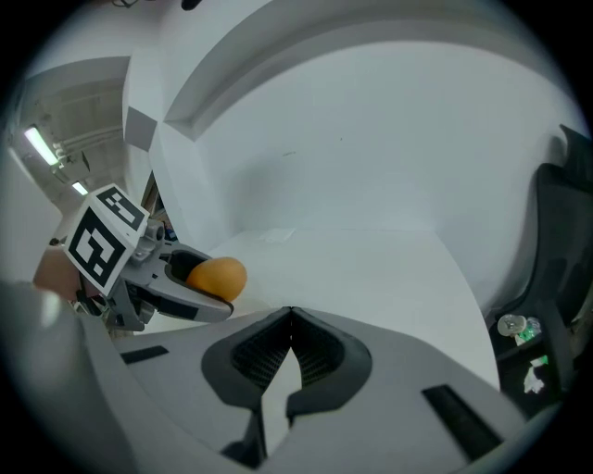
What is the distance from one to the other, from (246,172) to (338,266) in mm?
502

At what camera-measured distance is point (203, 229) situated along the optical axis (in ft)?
2.28

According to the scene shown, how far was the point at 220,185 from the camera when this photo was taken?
639 millimetres

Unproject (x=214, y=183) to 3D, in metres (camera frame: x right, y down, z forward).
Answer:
(-0.435, -0.282, 0.656)

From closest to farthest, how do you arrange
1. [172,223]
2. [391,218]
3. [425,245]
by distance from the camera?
[425,245] → [391,218] → [172,223]

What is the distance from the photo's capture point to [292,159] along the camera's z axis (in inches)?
16.72

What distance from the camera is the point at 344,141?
0.33 metres

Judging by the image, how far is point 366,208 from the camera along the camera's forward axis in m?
0.39

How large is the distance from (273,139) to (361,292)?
0.51 metres

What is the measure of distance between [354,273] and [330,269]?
0.169 feet

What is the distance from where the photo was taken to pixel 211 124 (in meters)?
0.49

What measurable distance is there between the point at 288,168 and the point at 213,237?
0.60m

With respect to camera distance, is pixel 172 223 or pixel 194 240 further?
pixel 172 223

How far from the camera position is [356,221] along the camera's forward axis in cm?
42.3

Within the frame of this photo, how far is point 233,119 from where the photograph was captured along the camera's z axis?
0.44m

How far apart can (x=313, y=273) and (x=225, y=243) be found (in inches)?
17.71

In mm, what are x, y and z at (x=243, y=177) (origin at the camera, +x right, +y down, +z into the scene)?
(-227, -255, 551)

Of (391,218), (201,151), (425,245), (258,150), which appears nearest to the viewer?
(425,245)

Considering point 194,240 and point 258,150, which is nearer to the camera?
point 258,150

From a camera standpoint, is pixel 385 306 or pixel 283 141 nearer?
pixel 385 306

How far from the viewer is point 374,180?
345 mm

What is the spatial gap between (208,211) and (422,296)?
916mm

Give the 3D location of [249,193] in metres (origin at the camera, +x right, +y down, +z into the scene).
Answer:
(-0.203, -0.187, 0.578)
